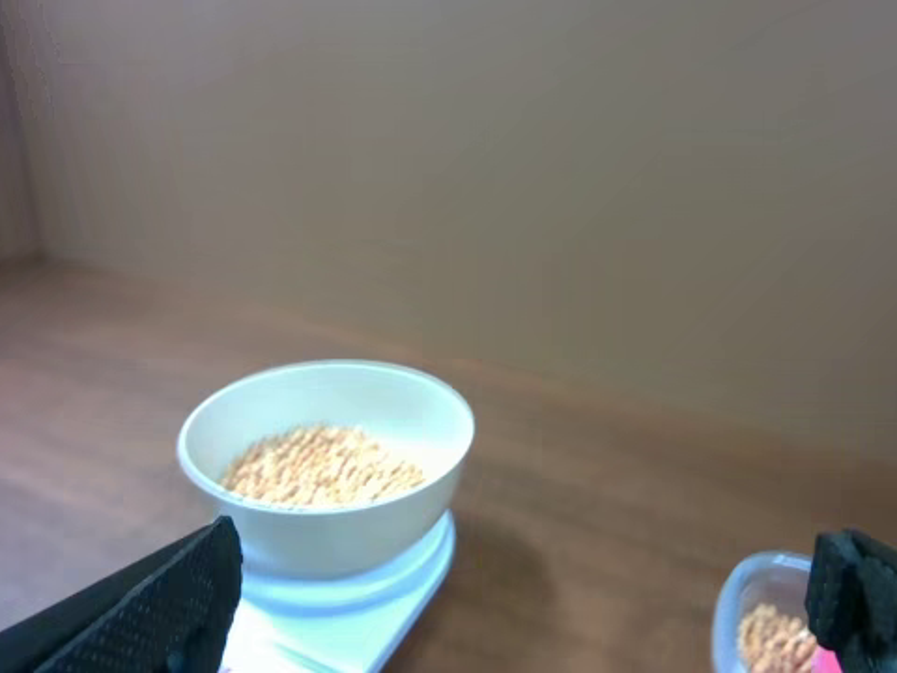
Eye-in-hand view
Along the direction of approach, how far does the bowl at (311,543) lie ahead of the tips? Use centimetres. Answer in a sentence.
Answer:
The approach-axis offset between the TCP and the bowl at (311,543) is 15.9 cm.
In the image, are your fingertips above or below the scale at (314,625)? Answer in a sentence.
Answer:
The fingertips appear above the scale at (314,625) in the image.
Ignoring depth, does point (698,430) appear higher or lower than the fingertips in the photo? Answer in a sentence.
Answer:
Point (698,430) is higher in the photo.
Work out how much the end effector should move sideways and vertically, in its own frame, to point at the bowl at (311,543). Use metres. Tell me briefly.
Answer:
Shift 0.113 m left and 0.149 m down.
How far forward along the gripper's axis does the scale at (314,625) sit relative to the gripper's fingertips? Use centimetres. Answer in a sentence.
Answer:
In the gripper's forward direction, the gap from the tips to the scale at (314,625) measures 15.7 cm.
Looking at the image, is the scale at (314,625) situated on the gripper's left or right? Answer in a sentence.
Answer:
To bring the tool in line with the scale at (314,625), nudge it left.
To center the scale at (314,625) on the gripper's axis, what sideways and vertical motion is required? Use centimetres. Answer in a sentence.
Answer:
It's 12.0 cm left and 20.5 cm down in the gripper's frame.
